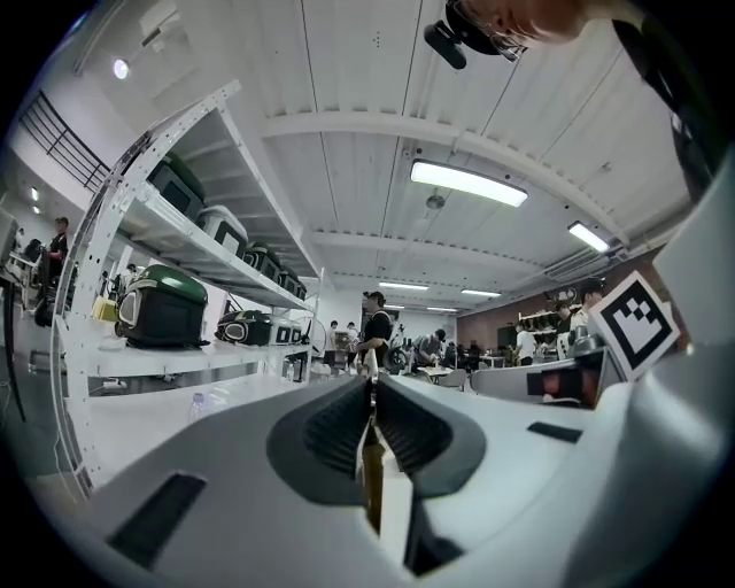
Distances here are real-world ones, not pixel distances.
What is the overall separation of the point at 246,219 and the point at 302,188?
47.97 inches

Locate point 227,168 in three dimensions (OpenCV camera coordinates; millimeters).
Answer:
(-653, -584, 571)

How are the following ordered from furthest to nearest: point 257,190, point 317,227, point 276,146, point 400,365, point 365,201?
1. point 317,227
2. point 365,201
3. point 276,146
4. point 400,365
5. point 257,190

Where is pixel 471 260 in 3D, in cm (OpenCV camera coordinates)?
(190.5, -61.2, 289.8)

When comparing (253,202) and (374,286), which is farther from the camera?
(374,286)

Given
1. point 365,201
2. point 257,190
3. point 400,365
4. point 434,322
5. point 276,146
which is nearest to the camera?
point 257,190

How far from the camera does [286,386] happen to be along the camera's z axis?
1427 millimetres

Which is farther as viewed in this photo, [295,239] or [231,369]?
[231,369]

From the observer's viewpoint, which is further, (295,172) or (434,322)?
(434,322)

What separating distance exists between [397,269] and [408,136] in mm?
3002

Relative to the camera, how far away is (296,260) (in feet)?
5.137

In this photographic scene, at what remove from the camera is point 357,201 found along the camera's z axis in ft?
6.886

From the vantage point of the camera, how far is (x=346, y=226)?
2652mm

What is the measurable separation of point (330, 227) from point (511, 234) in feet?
9.723

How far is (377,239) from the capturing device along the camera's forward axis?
9.310 ft

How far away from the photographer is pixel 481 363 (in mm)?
3222

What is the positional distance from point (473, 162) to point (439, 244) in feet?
5.319

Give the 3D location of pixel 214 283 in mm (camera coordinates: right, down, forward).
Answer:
(-1124, -75, 1025)

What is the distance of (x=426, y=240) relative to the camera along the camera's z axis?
9.196 ft

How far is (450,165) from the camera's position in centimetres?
113.8

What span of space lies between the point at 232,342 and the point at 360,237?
2.400m

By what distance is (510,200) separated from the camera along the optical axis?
126.4cm

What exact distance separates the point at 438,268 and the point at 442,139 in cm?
298.8
